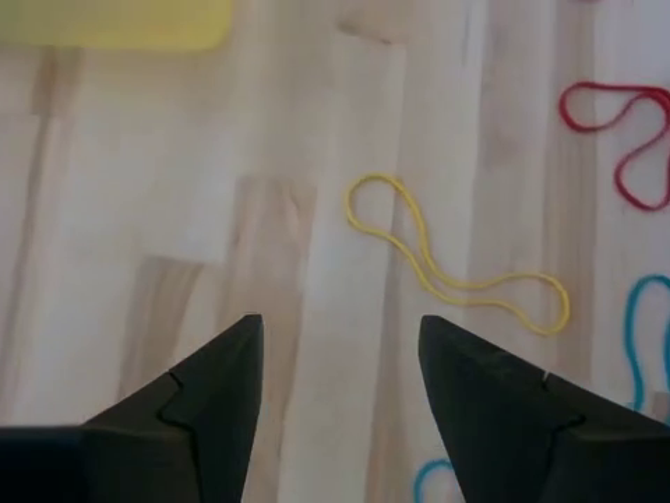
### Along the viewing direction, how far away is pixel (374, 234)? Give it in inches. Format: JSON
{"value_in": 9.8}

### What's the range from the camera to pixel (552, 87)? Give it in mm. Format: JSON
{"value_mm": 282}

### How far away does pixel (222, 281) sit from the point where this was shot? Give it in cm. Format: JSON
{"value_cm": 23.0}

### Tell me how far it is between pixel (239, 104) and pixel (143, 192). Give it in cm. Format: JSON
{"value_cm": 7.0}

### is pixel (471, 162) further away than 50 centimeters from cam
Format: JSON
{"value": false}

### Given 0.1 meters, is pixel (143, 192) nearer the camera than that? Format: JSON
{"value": false}

